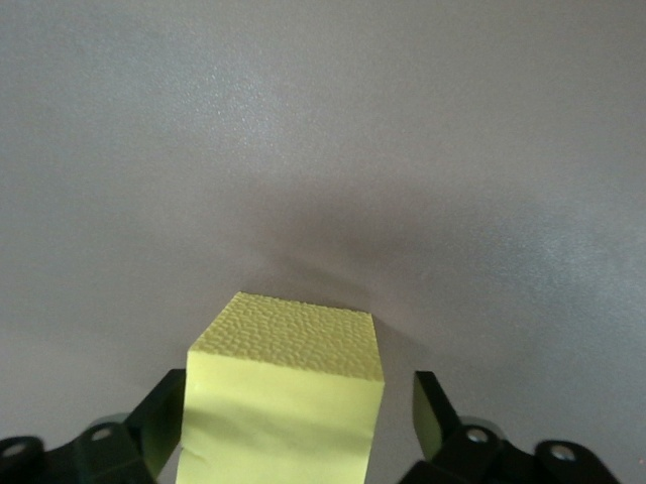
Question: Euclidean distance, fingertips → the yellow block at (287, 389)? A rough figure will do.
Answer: Around 5 centimeters, I'd say.

